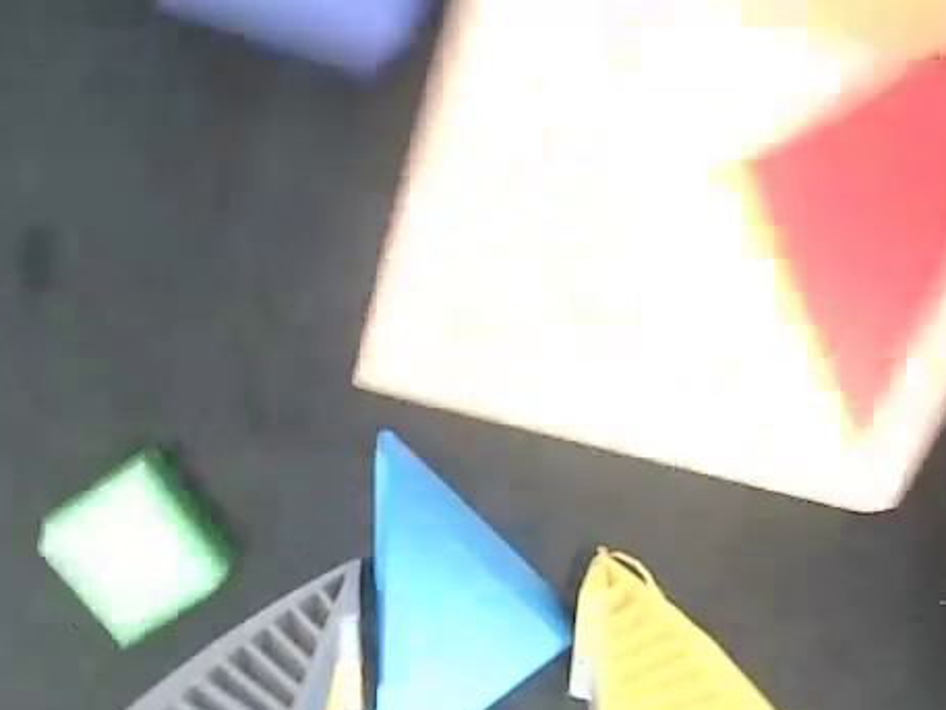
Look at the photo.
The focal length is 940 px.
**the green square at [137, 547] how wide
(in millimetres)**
About 43 millimetres.

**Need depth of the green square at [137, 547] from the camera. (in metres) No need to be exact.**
About 0.23 metres.

